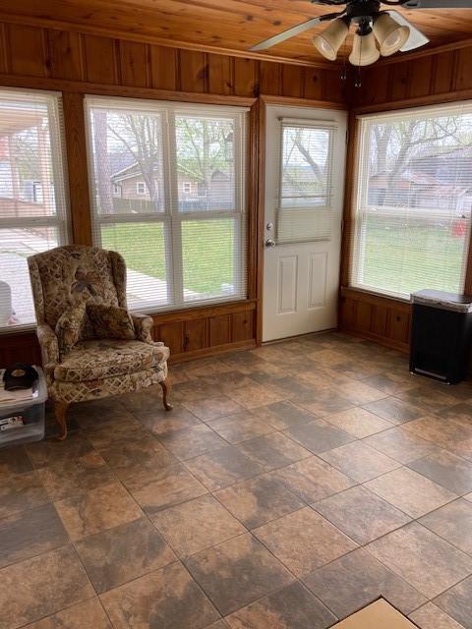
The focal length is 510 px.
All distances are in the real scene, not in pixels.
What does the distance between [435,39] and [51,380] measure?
3.52m

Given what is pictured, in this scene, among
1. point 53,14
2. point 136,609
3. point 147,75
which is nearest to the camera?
point 136,609

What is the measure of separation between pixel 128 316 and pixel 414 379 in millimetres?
2214

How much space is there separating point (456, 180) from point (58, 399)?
3253 mm

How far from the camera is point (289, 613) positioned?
1.79 metres

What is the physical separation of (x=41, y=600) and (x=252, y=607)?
2.48ft

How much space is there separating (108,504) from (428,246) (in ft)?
10.5

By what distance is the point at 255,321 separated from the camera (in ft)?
15.1

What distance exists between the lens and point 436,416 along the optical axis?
333 centimetres

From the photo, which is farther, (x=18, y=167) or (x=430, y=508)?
(x=18, y=167)

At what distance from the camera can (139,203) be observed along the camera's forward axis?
383 cm

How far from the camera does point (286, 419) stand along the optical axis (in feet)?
10.8

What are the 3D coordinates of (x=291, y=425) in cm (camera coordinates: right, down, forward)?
(35, 69, 320)

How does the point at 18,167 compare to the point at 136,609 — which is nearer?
the point at 136,609

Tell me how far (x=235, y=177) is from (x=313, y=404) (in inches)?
77.4

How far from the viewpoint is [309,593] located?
1880 millimetres

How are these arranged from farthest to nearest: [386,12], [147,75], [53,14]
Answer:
1. [147,75]
2. [53,14]
3. [386,12]

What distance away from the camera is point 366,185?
470 centimetres

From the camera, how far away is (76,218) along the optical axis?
3580mm

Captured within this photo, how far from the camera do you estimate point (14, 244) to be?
3.41m

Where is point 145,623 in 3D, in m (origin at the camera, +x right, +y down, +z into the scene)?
(-0.31, 1.05, 1.75)

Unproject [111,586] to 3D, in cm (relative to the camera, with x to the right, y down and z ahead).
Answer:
(-46, 102, 191)

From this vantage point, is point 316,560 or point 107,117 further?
point 107,117
